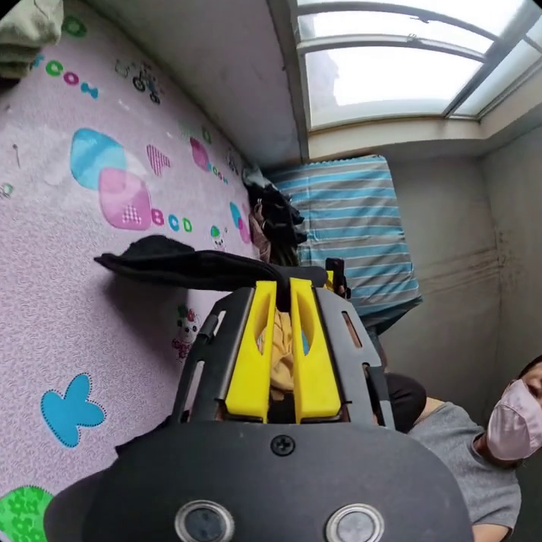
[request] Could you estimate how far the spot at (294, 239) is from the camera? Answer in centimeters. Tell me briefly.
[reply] Looking through the camera, the spot at (294, 239) is about 136.8 cm away.
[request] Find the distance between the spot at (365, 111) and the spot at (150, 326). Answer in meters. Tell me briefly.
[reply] The straight-line distance between the spot at (365, 111) and the spot at (150, 326) is 2.355 m.
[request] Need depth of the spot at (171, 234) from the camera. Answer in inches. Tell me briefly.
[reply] The range from the camera to the spot at (171, 234) is 22.6 in.
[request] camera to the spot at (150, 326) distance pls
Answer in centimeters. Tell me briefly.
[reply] In this image, the depth of the spot at (150, 326) is roughly 42.4 cm.
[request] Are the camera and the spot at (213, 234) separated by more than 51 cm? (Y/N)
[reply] Y
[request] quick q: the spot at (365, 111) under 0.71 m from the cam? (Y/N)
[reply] N
